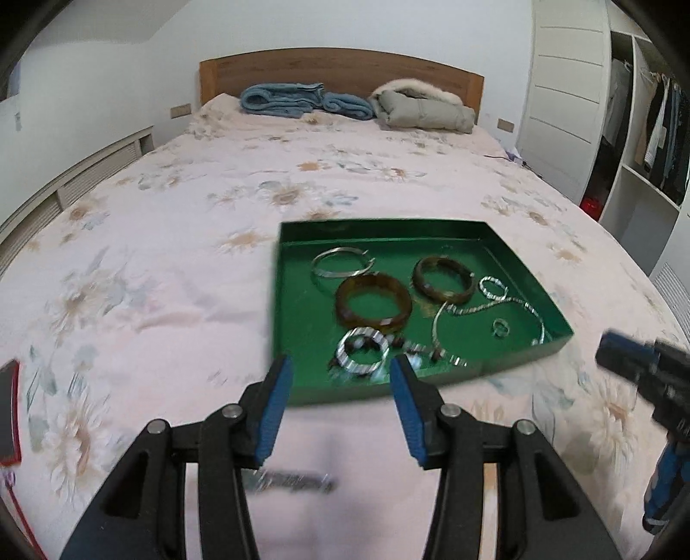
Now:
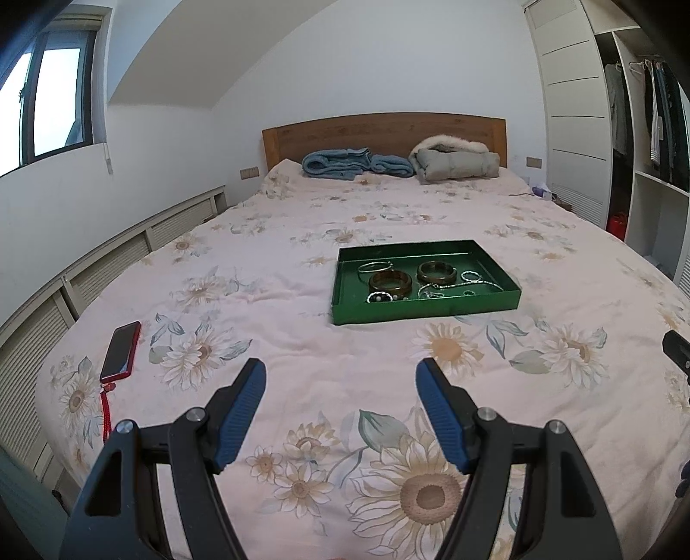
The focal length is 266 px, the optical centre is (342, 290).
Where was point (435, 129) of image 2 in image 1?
[403, 72]
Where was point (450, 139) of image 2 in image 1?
[422, 85]
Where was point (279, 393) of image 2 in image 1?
out of view
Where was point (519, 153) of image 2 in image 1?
[491, 113]
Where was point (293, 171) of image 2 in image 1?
[228, 106]
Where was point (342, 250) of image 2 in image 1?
[285, 225]
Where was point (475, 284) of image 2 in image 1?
[503, 304]
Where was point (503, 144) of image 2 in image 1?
[476, 101]
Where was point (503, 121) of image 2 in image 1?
[481, 77]
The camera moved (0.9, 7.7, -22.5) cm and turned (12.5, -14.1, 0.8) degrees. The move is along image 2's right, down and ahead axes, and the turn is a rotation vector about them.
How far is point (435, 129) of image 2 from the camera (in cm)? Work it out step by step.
Same point in image 1: (403, 72)
Lens distortion: too large to triangulate
Depth ≈ 155.8 cm
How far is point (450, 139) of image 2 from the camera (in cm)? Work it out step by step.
Same point in image 1: (422, 85)
Lens distortion: too large to triangulate
Depth ≈ 134.5 cm
